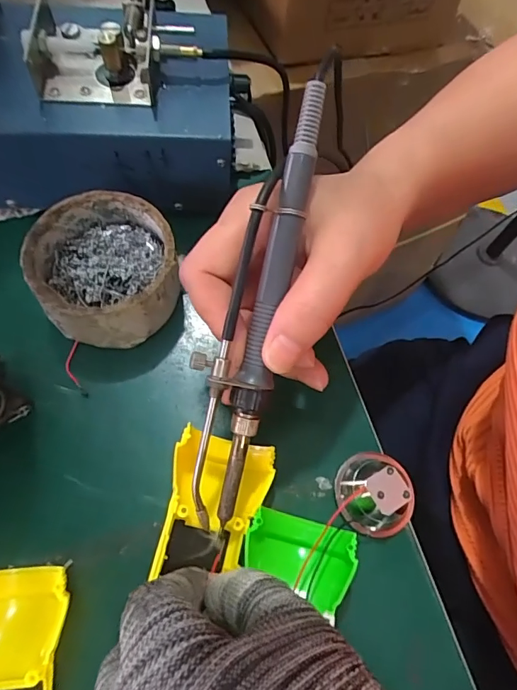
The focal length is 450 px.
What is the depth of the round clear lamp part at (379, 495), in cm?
23.9
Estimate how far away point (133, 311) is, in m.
0.251
